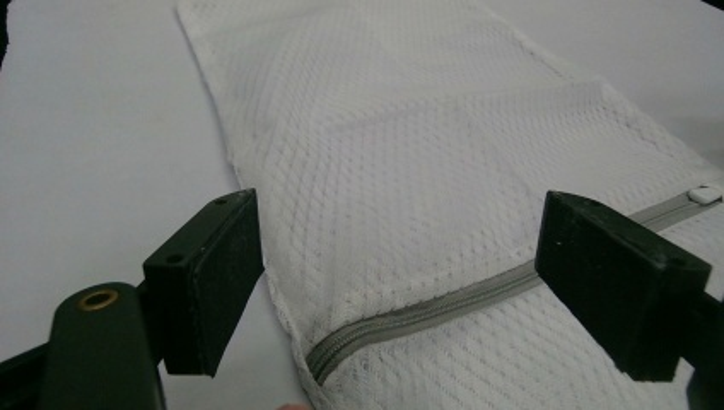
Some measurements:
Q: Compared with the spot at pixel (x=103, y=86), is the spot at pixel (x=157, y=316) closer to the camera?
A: Yes.
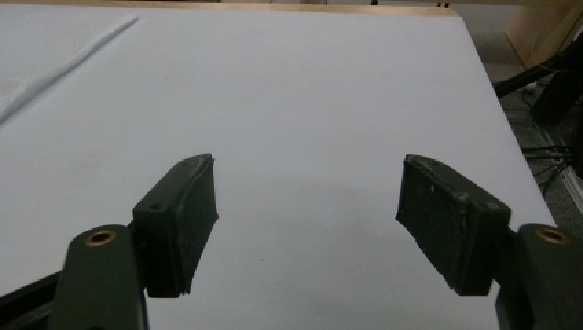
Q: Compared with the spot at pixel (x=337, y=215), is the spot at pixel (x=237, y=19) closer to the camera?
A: No.
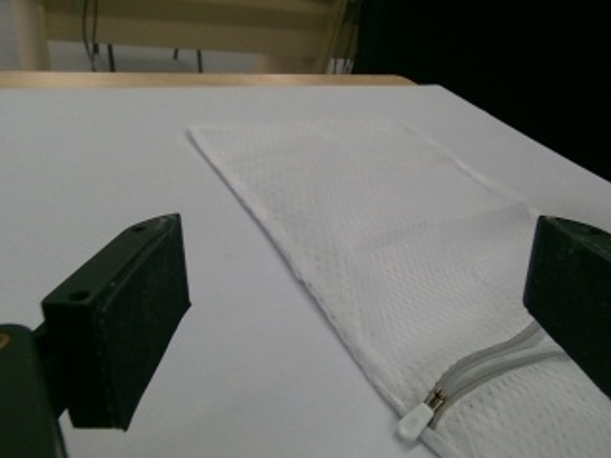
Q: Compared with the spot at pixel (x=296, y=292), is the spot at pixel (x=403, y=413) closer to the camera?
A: Yes.
